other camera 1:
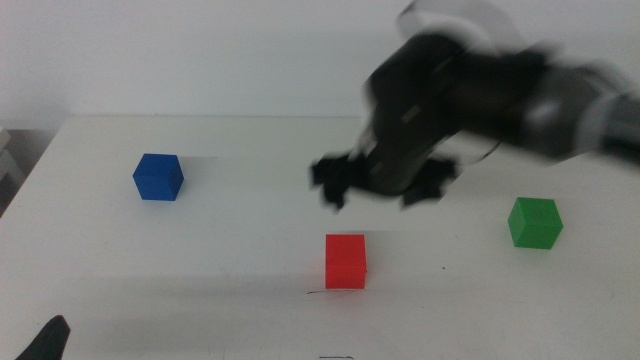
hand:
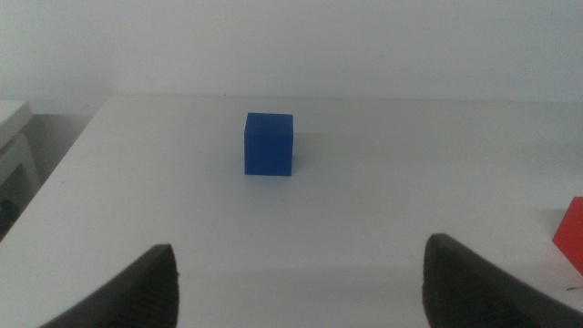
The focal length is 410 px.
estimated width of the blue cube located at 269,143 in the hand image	0.049 m
